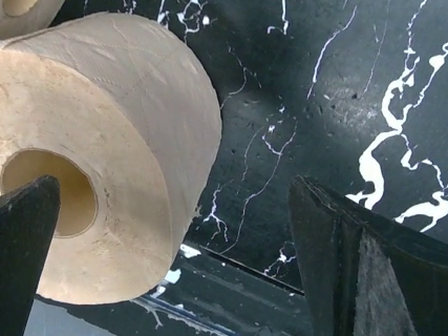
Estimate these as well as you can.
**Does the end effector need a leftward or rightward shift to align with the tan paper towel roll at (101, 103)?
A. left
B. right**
A. left

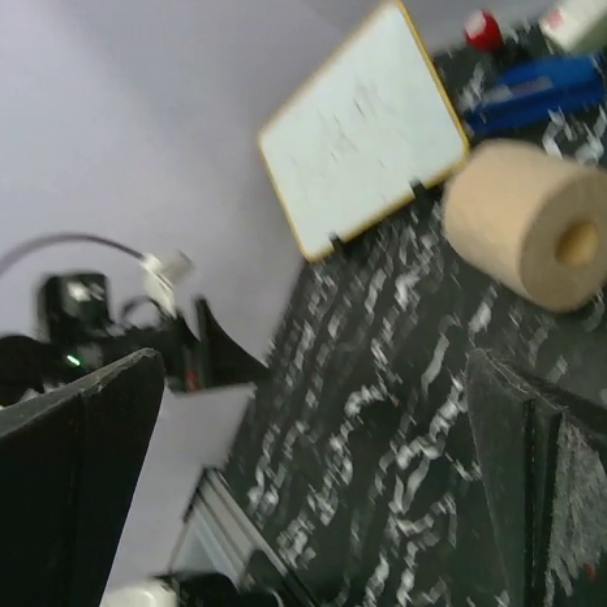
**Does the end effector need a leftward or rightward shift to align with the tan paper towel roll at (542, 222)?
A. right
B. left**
A. right

